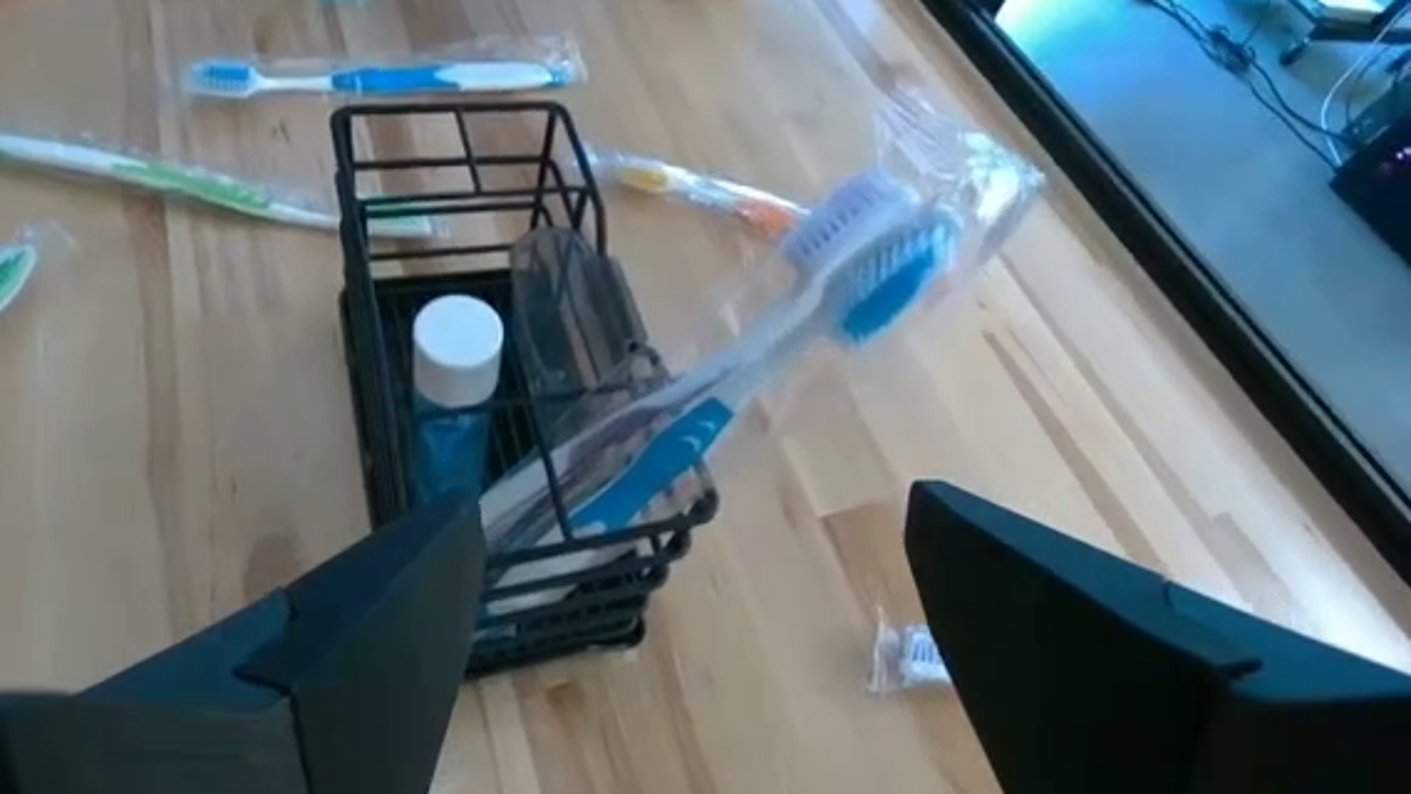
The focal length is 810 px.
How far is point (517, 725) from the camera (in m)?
0.251
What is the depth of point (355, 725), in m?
0.068
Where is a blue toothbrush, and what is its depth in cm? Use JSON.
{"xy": [224, 78], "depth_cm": 36.4}
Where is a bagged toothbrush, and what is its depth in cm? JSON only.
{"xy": [494, 63], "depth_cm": 42.0}
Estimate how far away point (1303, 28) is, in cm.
278.1
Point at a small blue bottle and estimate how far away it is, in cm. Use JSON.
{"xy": [460, 333], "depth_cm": 20.3}
